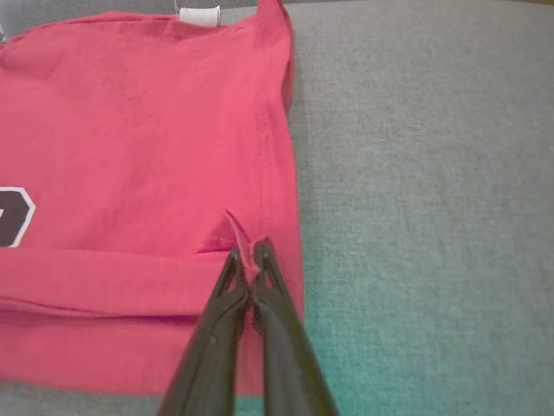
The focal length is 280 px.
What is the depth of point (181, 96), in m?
0.17
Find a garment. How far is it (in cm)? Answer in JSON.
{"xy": [86, 163], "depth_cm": 15.3}
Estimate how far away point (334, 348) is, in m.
0.12
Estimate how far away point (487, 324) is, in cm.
12.0
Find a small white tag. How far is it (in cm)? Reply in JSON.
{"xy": [196, 16], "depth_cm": 19.1}
